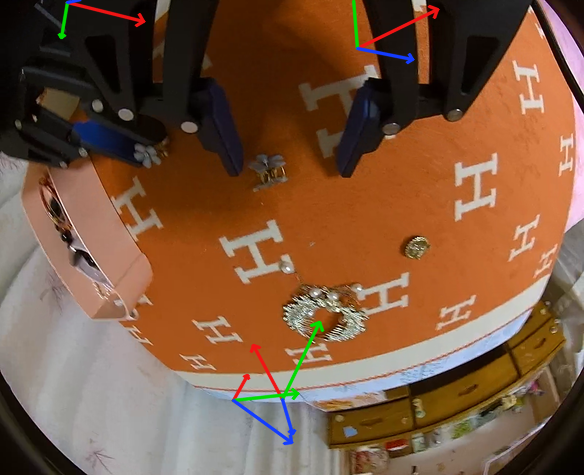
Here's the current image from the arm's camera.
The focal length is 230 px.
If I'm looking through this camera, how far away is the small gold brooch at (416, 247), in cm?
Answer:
14.6 cm from the camera.
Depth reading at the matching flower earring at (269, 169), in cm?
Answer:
I'd say 12.6 cm.
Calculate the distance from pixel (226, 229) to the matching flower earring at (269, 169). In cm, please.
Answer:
I'd say 5.5 cm.
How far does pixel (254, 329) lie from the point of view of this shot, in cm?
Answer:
I'd say 20.8 cm.
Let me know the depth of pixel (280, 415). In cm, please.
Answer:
It's about 50.6 cm away.
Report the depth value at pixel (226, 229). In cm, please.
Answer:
Its depth is about 15.3 cm.
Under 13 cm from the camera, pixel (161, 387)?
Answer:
nope
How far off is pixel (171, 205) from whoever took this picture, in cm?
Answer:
Approximately 14.6 cm.
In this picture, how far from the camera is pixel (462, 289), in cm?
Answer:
Pixel (462, 289) sits about 17.0 cm away.
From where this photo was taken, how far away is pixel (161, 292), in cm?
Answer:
19.5 cm or so.
